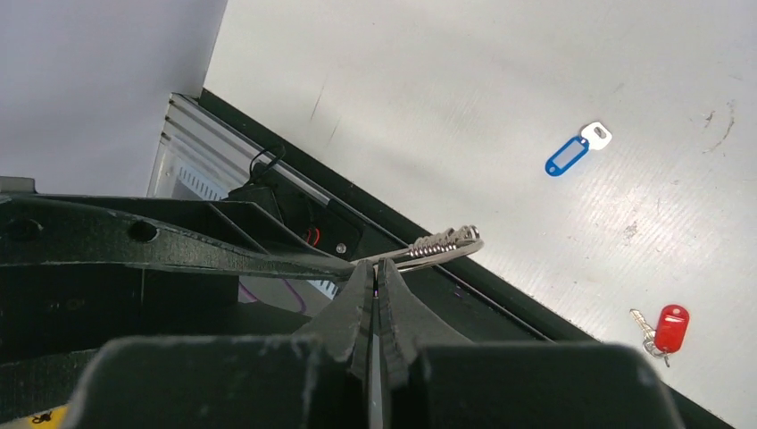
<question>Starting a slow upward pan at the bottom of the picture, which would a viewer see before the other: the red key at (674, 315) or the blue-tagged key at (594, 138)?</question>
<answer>the red key</answer>
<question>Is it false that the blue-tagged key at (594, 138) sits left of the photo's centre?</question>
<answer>yes</answer>
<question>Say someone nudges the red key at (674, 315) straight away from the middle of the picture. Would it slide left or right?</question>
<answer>right</answer>
